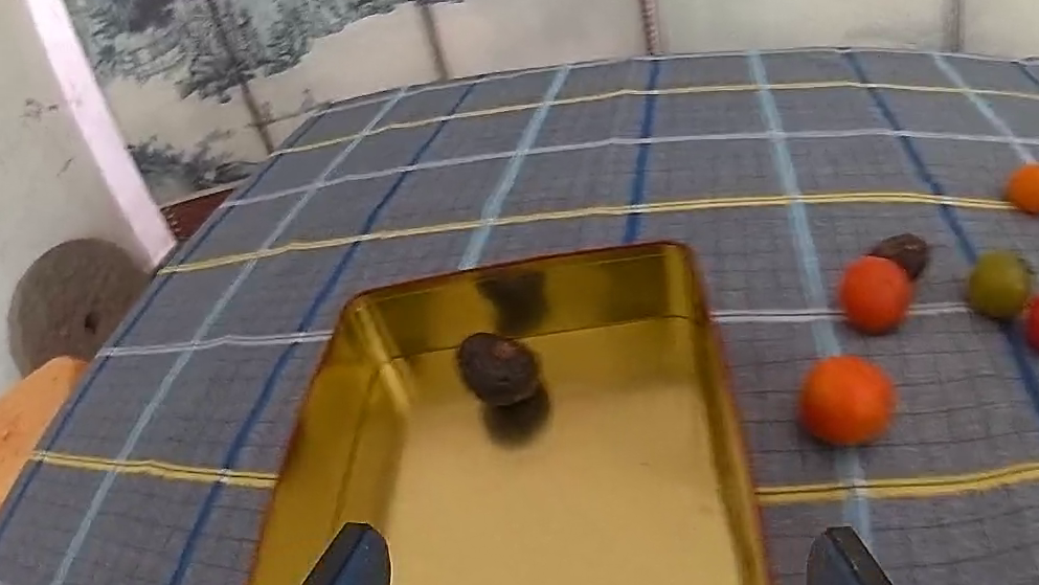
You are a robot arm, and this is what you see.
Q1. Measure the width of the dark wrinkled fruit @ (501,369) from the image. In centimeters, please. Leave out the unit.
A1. 3.6

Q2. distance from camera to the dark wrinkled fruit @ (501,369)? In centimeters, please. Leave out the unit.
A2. 28.5

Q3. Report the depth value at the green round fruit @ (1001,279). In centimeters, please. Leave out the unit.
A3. 27.4

